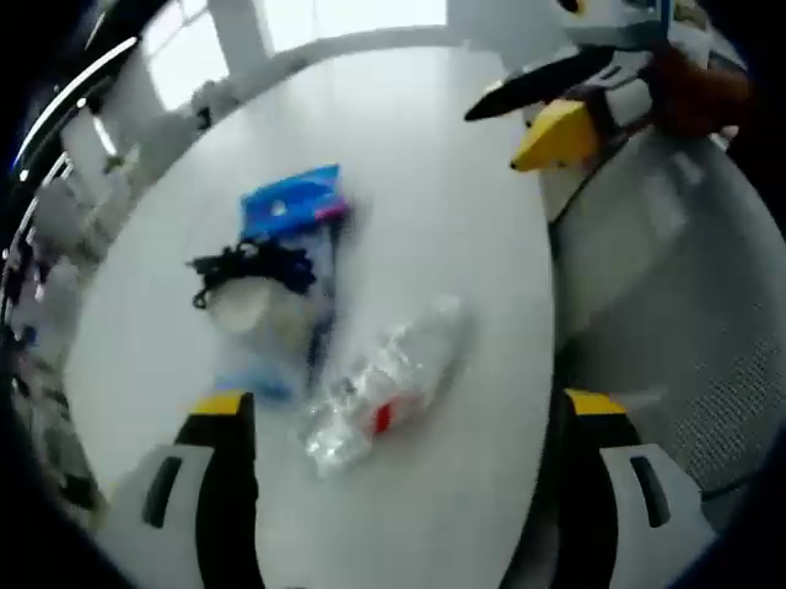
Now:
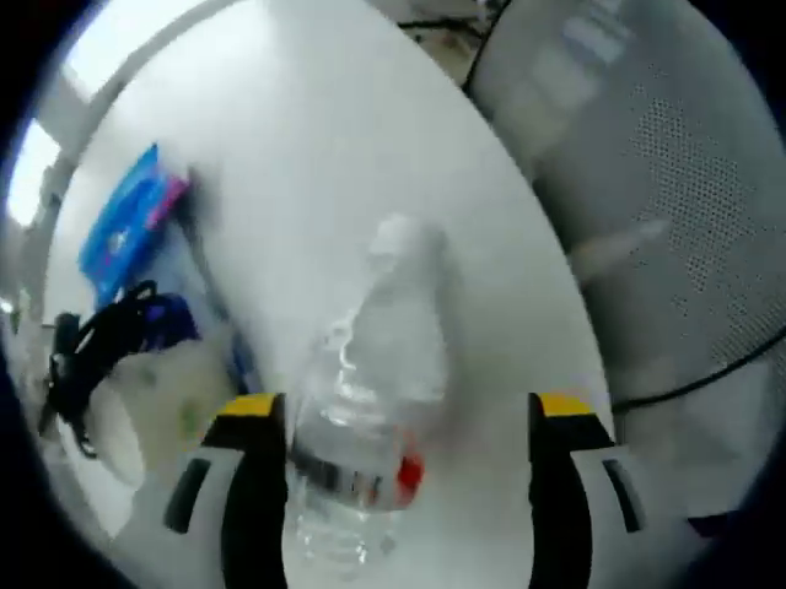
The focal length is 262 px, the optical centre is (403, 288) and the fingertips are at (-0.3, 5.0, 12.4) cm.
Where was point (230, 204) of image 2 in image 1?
[368, 235]
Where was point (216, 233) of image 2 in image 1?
[351, 247]
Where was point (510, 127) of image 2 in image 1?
[576, 266]
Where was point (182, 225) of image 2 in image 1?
[332, 228]
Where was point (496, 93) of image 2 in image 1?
[575, 236]
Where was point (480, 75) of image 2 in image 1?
[570, 216]
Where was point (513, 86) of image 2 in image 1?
[590, 232]
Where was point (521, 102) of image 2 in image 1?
[588, 249]
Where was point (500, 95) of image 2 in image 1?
[577, 235]
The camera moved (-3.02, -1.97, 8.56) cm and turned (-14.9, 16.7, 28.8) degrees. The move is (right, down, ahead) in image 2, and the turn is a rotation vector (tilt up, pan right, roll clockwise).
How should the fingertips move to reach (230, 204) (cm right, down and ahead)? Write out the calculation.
Match in image 1: (368, 235)
Lens distortion: too large to triangulate
Depth ≈ 15.0 cm
Right of the camera ≈ -12.4 cm
Down from the camera ≈ -6.0 cm
From the fingertips = (right, down, depth) - fingertips = (-12.4, -6.0, 15.0) - (-0.3, 5.0, 12.4) = (-12.1, -11.0, 2.6) cm
Between the fingers? no
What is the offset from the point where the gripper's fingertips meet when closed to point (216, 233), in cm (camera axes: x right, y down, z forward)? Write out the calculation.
Match in image 1: (351, 247)
Lens distortion: too large to triangulate
Depth ≈ 14.6 cm
Right of the camera ≈ -13.0 cm
Down from the camera ≈ -3.8 cm
From the fingertips = (right, down, depth) - fingertips = (-13.0, -3.8, 14.6) - (-0.3, 5.0, 12.4) = (-12.7, -8.8, 2.2) cm
Between the fingers? no
